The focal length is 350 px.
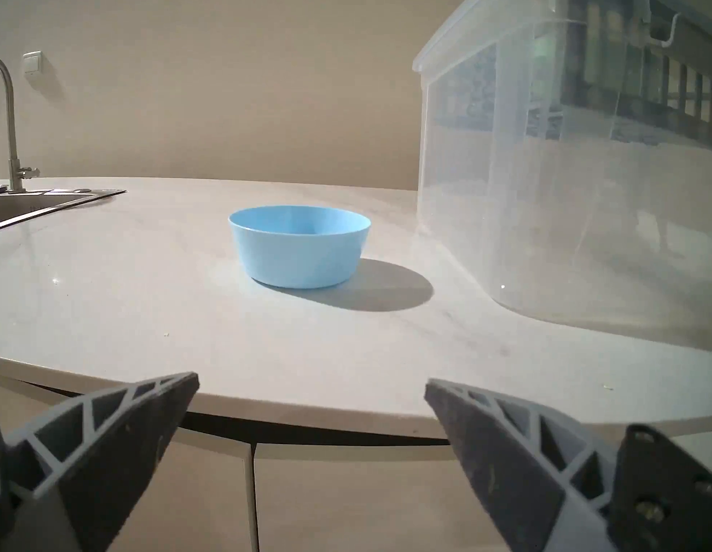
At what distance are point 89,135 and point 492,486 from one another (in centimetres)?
141.5

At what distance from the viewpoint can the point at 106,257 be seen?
301 mm

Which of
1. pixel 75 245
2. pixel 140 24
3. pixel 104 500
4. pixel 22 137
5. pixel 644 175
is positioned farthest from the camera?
pixel 22 137

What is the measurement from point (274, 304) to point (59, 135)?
1.32 m

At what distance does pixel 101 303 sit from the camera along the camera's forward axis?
21.6cm

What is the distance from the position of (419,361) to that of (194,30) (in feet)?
3.96

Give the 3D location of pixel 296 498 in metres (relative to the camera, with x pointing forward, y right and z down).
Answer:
(0.152, -0.026, 0.103)

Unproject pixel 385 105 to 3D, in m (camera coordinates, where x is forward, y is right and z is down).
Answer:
(1.089, 0.100, -0.532)

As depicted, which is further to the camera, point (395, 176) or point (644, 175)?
point (395, 176)

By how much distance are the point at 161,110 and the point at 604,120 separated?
1.20 metres

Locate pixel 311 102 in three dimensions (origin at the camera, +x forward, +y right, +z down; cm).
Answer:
(106.4, -12.9, -54.2)

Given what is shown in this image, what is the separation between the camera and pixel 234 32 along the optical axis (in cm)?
96.0

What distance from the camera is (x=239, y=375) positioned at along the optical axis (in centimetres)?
16.5

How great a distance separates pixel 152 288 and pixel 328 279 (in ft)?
0.45

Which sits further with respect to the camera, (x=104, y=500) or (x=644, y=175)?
(x=644, y=175)

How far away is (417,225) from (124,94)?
1.07 meters

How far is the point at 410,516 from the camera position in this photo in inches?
6.14

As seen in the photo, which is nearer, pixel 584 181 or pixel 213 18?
pixel 584 181

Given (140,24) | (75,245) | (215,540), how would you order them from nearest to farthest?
(215,540) < (75,245) < (140,24)

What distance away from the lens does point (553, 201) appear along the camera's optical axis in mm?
227

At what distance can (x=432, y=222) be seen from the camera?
1.568 feet

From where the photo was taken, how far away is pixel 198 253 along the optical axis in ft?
1.09

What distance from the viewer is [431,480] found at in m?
0.15
